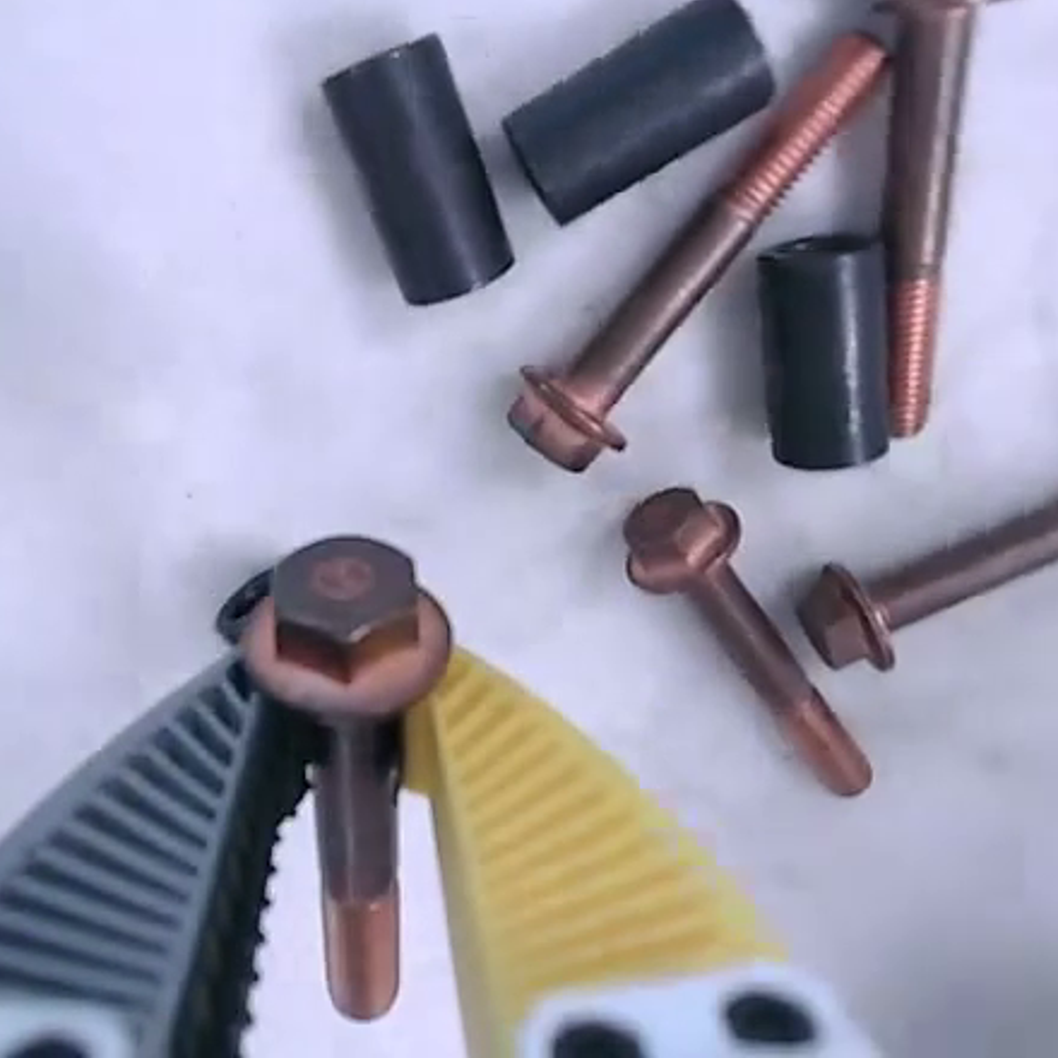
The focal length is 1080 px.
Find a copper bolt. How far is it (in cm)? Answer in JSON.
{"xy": [561, 409], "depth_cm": 16.6}
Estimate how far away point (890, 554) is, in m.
0.18
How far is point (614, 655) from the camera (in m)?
0.20
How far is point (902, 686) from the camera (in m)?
0.20
